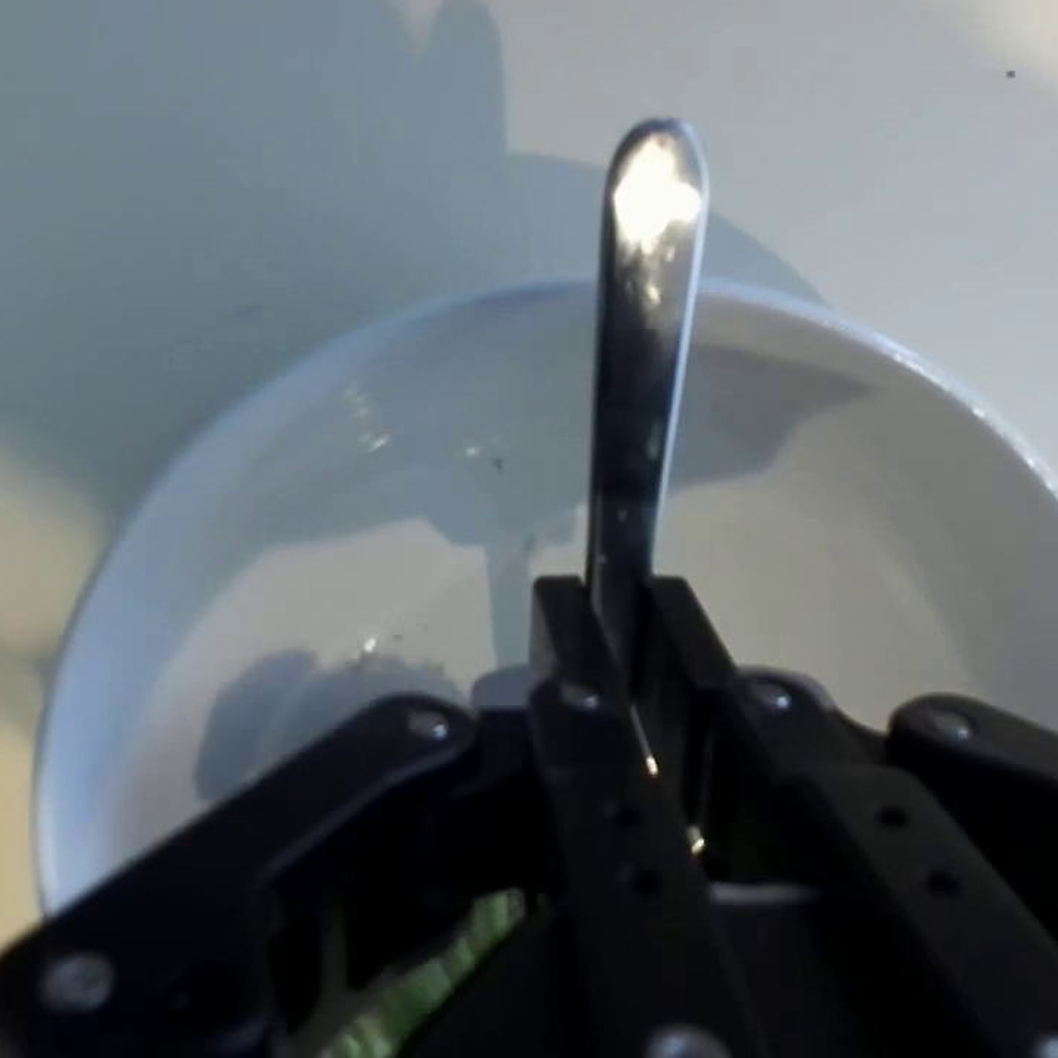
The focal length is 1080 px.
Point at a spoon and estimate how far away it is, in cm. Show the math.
Location: (642, 324)
Endpoints: (595, 391), (679, 401)
Apparent size = sqrt((679 - 595)^2 + (401 - 391)^2) = 85 px
Real size: about 1.2 cm
Distance = focal length * real size / apparent size = 1080 * 1.2 / 85 = 15.2 cm
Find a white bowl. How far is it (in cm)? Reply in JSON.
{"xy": [992, 587], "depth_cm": 20.1}
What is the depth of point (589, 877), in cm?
8.9
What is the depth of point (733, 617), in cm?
22.2
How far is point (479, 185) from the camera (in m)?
0.211
